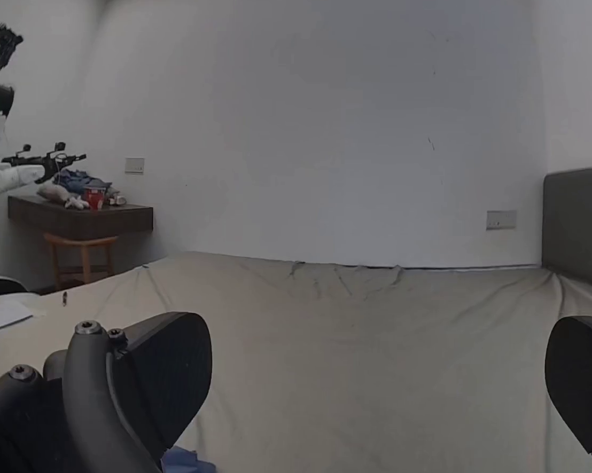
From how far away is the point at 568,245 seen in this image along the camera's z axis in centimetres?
98.7

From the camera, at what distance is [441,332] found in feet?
2.51

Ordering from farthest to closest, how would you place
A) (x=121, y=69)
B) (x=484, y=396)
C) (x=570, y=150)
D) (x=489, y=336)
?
(x=121, y=69)
(x=570, y=150)
(x=489, y=336)
(x=484, y=396)

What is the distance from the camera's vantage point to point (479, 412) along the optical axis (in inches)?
16.81

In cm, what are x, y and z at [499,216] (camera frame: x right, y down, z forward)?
(103.1, -6.5, 131.8)

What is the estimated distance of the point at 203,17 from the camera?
5.159 feet

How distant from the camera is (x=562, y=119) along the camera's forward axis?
998 millimetres

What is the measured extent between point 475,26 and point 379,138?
89.0cm

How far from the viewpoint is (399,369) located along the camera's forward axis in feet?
2.04

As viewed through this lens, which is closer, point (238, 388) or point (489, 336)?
point (238, 388)

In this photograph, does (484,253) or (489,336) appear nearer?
(489,336)

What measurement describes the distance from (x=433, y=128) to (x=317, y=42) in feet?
2.64

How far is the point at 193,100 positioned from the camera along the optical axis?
64.86 inches

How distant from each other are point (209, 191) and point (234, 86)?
60.1 cm

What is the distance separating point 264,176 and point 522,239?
4.668 feet

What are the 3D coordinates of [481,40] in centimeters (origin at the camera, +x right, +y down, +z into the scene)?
(98.3, -106.3, 119.0)

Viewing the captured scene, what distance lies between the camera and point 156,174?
1.78 m
